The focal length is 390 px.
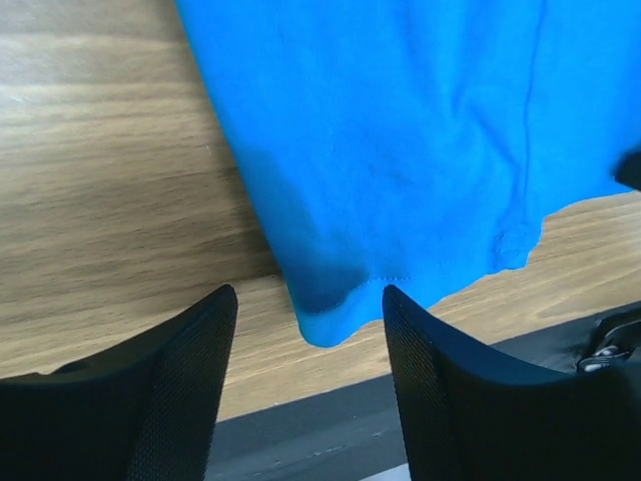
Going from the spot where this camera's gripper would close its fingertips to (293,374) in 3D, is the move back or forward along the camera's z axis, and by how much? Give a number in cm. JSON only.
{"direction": "forward", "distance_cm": 5.6}

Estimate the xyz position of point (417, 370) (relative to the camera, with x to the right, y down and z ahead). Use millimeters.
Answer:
(23, 31, 97)

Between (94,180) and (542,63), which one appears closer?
(94,180)

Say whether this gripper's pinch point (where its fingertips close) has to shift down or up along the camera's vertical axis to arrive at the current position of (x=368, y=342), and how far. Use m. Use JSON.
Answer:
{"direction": "down", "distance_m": 0.035}

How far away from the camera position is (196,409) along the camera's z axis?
0.344 feet

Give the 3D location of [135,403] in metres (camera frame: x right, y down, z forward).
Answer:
(-0.035, 0.029, 0.072)

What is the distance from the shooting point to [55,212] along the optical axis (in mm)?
116

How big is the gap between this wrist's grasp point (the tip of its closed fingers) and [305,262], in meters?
0.01

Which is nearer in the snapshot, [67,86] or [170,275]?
[67,86]

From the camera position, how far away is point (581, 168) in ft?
0.58

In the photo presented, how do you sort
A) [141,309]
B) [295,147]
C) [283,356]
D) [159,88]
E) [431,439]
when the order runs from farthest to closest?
[283,356]
[141,309]
[295,147]
[159,88]
[431,439]

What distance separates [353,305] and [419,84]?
0.09m

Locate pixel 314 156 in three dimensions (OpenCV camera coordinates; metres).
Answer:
(-0.003, -0.030, 0.132)

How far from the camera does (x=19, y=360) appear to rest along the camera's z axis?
143 millimetres

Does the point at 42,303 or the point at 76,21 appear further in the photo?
the point at 42,303

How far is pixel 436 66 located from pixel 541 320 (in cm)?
20.0

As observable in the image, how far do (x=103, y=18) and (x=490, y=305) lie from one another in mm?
219

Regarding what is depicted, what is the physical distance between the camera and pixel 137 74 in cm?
10.2

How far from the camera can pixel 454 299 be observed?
0.695ft

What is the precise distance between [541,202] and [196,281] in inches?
6.16

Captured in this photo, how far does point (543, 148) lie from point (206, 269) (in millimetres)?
146

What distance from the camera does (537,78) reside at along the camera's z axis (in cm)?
14.4

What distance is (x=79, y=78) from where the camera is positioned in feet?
0.32

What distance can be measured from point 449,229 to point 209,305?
0.343ft

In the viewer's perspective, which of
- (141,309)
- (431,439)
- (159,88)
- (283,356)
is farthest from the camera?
(283,356)

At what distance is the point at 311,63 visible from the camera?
11.4 centimetres

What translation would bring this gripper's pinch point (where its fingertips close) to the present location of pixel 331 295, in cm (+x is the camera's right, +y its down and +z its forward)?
(0.9, 0.4, 1.4)
